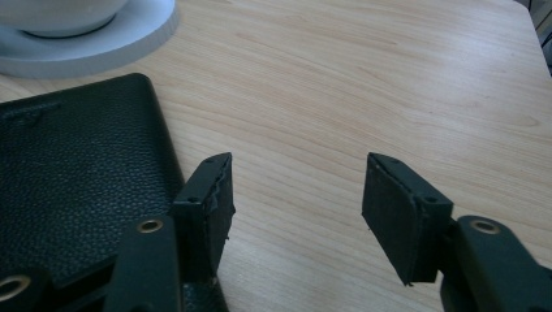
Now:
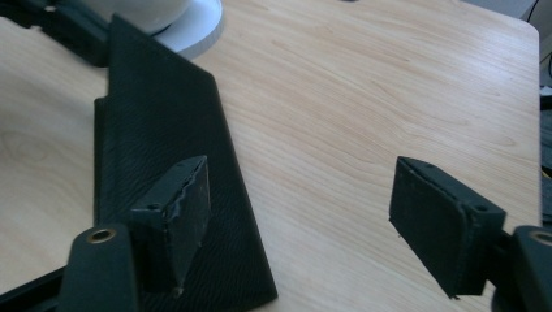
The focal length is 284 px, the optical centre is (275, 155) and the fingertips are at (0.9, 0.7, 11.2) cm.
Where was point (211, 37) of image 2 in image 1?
[163, 33]
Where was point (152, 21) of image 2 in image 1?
[81, 19]
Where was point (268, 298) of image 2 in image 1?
out of view
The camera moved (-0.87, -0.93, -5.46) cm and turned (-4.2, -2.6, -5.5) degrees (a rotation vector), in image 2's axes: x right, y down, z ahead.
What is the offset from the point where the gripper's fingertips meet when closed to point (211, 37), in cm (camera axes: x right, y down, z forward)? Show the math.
Match in image 1: (163, 33)
Lens distortion: small
Without the rotation = (163, 33) rotated by (4.2, 2.6, 5.5) degrees = (187, 0)
Parallax in y = 0 − 37 = -37 px
Pixels from centre = 0 − 155 = -155 px
Depth = (focal length × move down − pixels from centre × move ahead) / parallax = (284 × (-0.93) − (-155) × (-5.46)) / (-37) = (-264.12 − 846.3) / (-37) = -1110.42 / (-37) = 30.0 cm
Right of the camera = (x − centre x) × depth / focal length = (211 − 275) × 30.0 / 284 = -6.8 cm
Down from the camera = (y − centre y) × depth / focal length = (37 − 155) × 30.0 / 284 = -12.5 cm
Offset = (right, down, depth) − fingertips = (-6.8, -12.5, 30.0) − (0.9, 0.7, 11.2) = (-7.7, -13.2, 18.8) cm
Between the fingers? no
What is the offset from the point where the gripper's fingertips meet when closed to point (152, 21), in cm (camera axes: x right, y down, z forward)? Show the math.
Match in image 1: (81, 19)
Lens distortion: small
Without the rotation = (81, 19) rotated by (4.2, 2.6, 5.5) degrees = (107, -21)
Parallax in x = 107 − 152 = -45 px
Pixels from centre = 107 − 275 = -168 px
Depth = (focal length × move right − pixels from centre × move ahead) / parallax = (284 × (-0.87) − (-168) × (-5.46)) / (-45) = (-247.08 − 917.28) / (-45) = -1164.36 / (-45) = 25.9 cm
Right of the camera = (x − centre x) × depth / focal length = (152 − 275) × 25.9 / 284 = -11.2 cm
Down from the camera = (y − centre y) × depth / focal length = (21 − 155) × 25.9 / 284 = -12.2 cm
Offset = (right, down, depth) − fingertips = (-11.2, -12.2, 25.9) − (0.9, 0.7, 11.2) = (-12.1, -12.9, 14.7) cm
Between the fingers? no
